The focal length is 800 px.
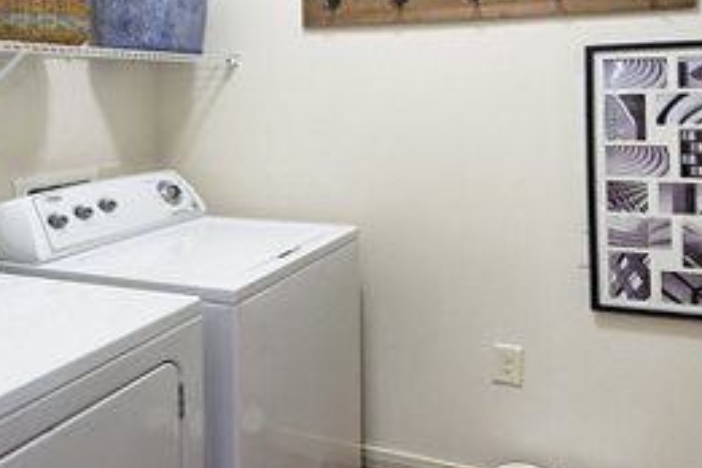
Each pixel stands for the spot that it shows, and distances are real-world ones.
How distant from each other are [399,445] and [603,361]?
68 cm

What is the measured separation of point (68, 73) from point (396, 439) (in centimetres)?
145

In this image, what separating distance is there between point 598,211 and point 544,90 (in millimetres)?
358

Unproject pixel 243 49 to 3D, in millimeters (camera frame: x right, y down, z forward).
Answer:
(-339, -569, 2581)

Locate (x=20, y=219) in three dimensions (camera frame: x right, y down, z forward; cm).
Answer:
(-76, -3, 184)

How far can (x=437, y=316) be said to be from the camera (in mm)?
2406

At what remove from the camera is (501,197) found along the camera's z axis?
229 centimetres

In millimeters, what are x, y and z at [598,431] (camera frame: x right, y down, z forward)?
(694, 559, 2226)

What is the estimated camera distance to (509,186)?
2279 mm

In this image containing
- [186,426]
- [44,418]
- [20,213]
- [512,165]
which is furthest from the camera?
[512,165]

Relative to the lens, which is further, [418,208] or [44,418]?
[418,208]

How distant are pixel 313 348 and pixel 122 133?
1.02 metres

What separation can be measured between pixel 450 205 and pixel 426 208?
74 mm

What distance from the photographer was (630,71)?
2.12 meters

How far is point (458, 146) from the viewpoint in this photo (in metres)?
2.33

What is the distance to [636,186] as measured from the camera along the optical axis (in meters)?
2.13

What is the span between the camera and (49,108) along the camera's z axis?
2250 mm

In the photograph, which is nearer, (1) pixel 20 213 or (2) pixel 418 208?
(1) pixel 20 213

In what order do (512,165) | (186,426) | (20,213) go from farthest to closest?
(512,165)
(20,213)
(186,426)

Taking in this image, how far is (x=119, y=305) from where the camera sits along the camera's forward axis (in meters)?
1.42

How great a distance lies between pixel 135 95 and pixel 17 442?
175 centimetres

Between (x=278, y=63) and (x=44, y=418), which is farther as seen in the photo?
(x=278, y=63)

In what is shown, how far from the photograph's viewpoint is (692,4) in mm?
2055
